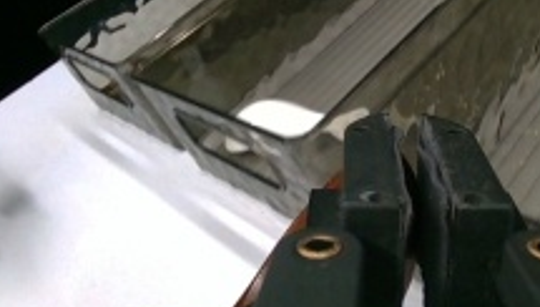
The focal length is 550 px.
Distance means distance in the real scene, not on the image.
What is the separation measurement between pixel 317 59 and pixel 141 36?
0.186m

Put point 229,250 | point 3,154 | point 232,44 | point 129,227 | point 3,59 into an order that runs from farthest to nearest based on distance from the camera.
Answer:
point 3,59 > point 3,154 > point 232,44 > point 129,227 > point 229,250

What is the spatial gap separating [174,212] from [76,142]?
163 millimetres

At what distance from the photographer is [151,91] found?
29.8cm

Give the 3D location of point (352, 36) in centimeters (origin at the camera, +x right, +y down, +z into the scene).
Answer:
(6.1, -8.6, 39.2)

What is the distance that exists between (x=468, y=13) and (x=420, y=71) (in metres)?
0.046

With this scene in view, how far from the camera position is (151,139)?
1.342 ft

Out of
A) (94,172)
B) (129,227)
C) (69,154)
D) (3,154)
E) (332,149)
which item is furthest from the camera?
(3,154)

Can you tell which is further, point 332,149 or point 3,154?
point 3,154

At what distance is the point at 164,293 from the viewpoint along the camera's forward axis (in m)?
0.292

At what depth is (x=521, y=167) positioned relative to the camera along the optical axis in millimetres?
243

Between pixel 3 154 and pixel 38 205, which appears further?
pixel 3 154

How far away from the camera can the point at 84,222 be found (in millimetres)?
372

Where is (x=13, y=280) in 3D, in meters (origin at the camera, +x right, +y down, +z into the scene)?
(-0.153, 0.076, 0.360)

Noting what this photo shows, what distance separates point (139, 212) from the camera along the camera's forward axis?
0.352m

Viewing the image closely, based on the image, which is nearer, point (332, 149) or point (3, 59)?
point (332, 149)

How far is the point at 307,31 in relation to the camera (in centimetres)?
40.7

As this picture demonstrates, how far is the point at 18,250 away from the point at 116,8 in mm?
210

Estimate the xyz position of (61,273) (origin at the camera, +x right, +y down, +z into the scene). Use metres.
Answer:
(-0.119, 0.069, 0.343)

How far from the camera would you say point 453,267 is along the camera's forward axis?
0.072 meters

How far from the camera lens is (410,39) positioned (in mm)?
224

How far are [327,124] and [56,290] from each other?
209 mm

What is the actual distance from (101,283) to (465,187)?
280 millimetres
